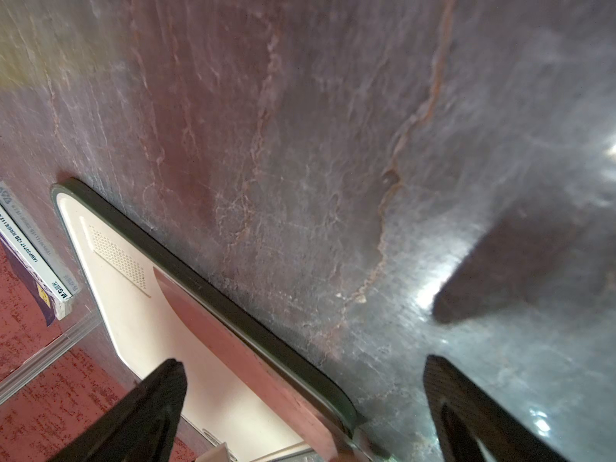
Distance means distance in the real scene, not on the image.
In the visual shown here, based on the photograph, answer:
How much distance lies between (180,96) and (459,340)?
143 millimetres

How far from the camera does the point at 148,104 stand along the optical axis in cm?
11.4

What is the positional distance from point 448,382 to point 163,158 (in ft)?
0.485

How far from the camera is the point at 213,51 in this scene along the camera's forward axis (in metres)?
0.087

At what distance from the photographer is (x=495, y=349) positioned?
0.098 metres

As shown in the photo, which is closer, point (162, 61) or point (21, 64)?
point (162, 61)

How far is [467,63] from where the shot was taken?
0.198 feet

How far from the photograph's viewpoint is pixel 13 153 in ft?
0.728

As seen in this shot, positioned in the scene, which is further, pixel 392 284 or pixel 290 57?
pixel 392 284

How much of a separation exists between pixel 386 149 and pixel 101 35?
126mm

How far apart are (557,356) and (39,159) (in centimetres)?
33.3

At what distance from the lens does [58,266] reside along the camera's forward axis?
0.363 m

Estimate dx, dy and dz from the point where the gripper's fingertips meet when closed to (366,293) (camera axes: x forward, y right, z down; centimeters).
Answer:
(1.8, 2.7, -2.4)

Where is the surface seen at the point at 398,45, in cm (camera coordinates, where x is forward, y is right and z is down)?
(6.4, 2.2, -4.3)

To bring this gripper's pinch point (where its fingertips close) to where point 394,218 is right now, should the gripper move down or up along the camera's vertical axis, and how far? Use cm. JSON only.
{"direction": "up", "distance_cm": 5.3}

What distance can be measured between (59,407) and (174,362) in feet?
3.188

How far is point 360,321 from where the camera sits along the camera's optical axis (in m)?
0.125

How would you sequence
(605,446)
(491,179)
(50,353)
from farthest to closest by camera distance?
1. (50,353)
2. (605,446)
3. (491,179)

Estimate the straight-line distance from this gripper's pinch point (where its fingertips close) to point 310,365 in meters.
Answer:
0.078

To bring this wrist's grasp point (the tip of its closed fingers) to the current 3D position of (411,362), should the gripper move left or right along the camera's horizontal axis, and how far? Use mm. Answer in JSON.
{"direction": "right", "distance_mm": 50}

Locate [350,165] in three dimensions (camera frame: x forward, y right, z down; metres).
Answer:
(0.086, 0.014, -0.020)

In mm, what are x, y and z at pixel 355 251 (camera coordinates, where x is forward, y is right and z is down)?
(104, 19, 8)

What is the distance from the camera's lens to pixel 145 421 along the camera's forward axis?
73 mm

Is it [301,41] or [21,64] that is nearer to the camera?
[301,41]

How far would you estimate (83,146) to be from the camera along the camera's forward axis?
0.519 feet

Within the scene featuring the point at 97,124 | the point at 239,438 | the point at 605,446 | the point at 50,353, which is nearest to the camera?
the point at 605,446

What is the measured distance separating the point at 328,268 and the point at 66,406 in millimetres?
1001
